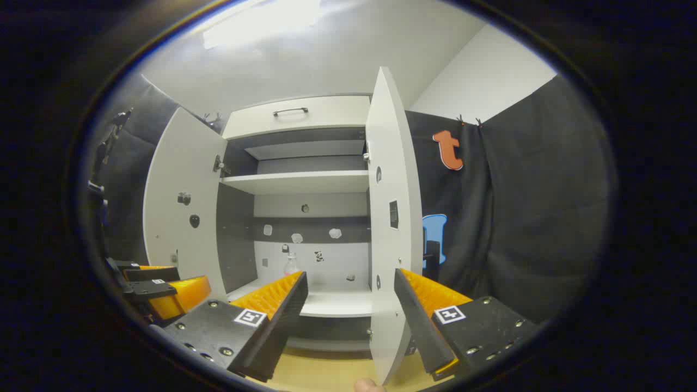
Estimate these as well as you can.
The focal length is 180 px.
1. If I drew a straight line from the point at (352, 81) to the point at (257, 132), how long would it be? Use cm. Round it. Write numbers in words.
One hundred fifty-five centimetres
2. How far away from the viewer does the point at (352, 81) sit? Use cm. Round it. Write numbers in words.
One hundred forty-two centimetres
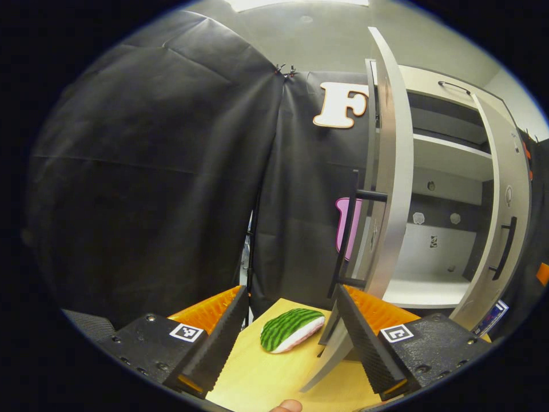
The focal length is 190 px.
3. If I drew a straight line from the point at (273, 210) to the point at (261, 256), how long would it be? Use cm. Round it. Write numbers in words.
Twenty-four centimetres
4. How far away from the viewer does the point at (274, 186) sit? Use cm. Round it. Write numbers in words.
Seventy-seven centimetres
